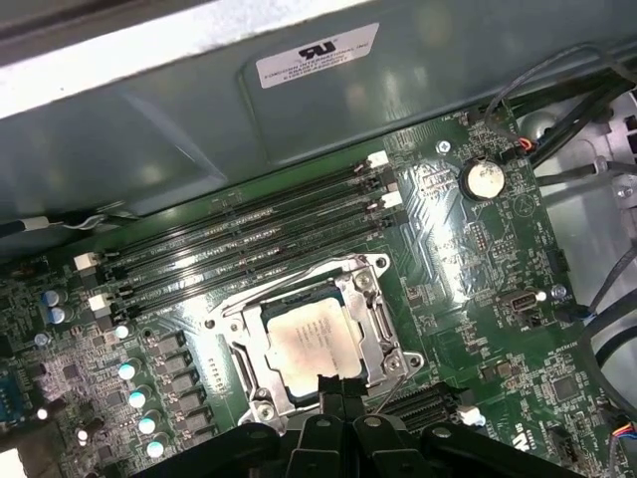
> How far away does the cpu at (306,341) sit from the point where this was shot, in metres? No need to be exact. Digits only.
0.20
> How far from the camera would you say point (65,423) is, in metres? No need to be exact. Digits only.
0.20
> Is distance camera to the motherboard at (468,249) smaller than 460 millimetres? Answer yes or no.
Yes
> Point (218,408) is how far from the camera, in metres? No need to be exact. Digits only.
0.21
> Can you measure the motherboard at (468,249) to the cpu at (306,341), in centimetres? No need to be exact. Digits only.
10
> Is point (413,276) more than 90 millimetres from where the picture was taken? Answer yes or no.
Yes
